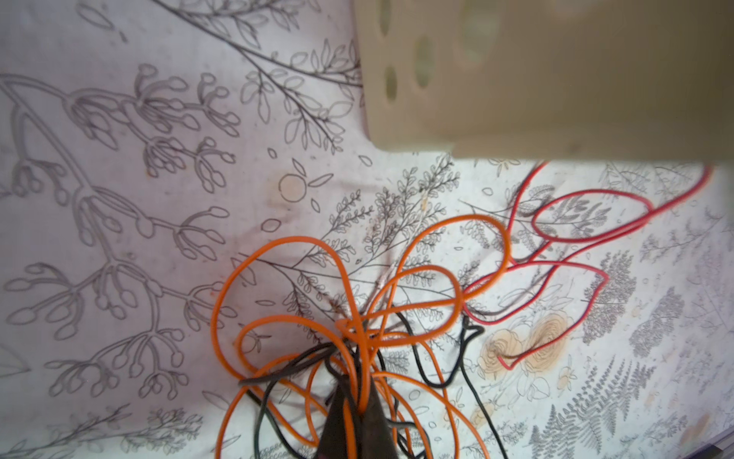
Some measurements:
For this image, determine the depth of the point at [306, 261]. 9.4 centimetres or so.
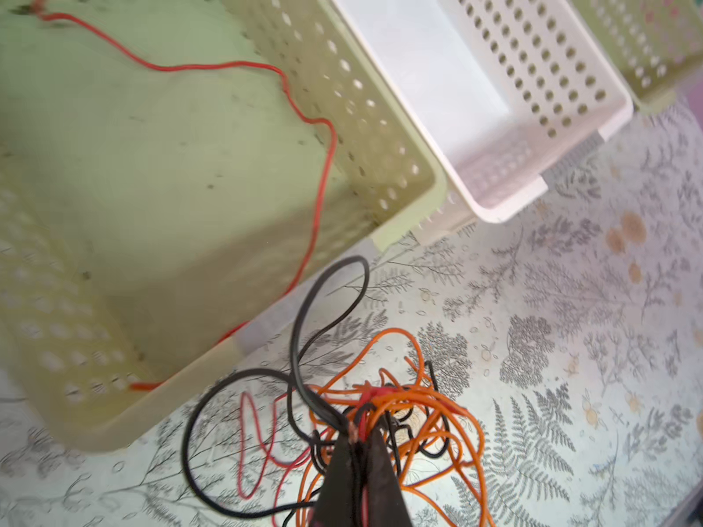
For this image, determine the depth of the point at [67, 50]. 22.1 centimetres or so.
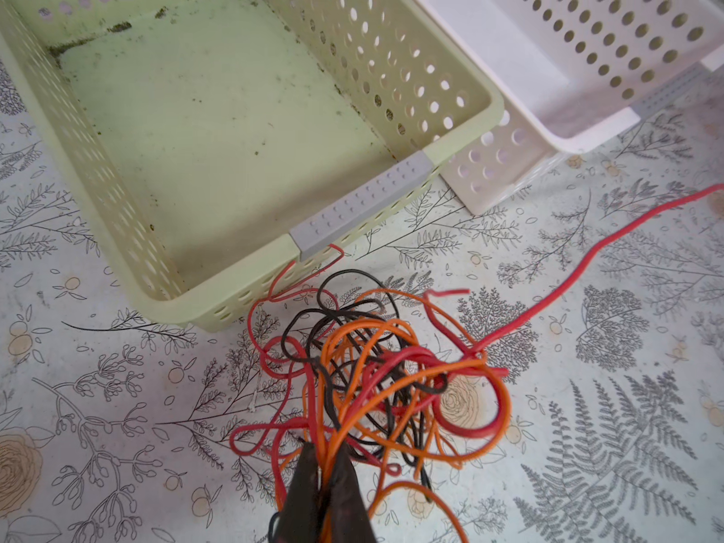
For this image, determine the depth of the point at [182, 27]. 25.8 centimetres or so.
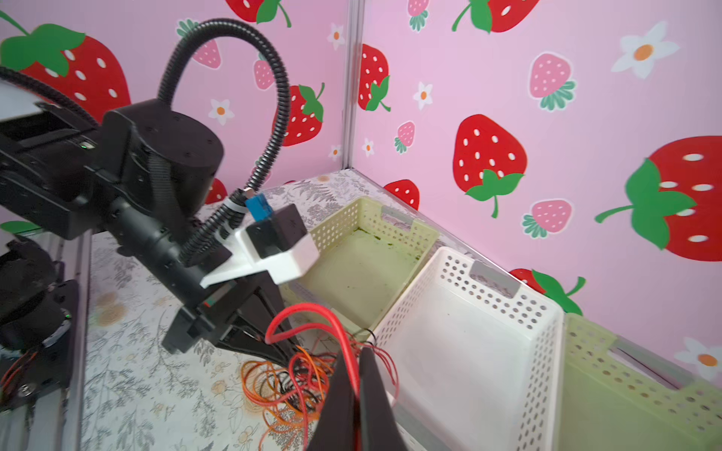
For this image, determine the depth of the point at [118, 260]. 50.6 centimetres or so.
